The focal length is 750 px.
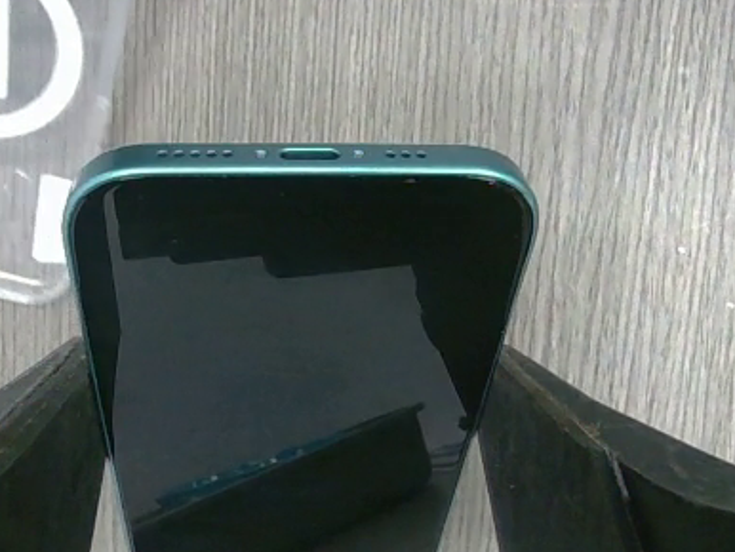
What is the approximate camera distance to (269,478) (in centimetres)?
14.2

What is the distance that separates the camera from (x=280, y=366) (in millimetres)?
125

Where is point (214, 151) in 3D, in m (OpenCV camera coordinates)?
(-0.022, -0.018, 0.104)

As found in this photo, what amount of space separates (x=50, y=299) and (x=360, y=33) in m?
0.13

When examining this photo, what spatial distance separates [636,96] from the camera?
0.20 metres

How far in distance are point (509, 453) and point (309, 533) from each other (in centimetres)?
5.0

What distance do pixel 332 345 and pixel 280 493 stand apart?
4.0cm

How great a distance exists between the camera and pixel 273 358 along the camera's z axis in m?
0.12

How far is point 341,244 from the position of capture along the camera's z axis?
0.11 meters

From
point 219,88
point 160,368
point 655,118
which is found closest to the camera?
point 160,368

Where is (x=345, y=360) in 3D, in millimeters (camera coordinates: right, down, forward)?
(-4, 14, 125)

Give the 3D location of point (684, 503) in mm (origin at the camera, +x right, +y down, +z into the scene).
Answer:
(30, 21, 73)

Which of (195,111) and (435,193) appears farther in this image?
(195,111)

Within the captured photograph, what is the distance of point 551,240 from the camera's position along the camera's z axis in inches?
8.08

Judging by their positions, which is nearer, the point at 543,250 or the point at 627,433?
the point at 627,433

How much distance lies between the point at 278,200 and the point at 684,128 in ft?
0.44

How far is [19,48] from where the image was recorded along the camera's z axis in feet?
0.76

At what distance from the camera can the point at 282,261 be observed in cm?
11.1

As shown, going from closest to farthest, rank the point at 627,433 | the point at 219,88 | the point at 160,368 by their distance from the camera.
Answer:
1. the point at 627,433
2. the point at 160,368
3. the point at 219,88

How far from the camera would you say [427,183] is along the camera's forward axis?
106 millimetres

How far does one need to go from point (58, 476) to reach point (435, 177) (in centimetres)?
7.1

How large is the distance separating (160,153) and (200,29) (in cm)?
13.2

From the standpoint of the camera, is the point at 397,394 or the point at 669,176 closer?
the point at 397,394
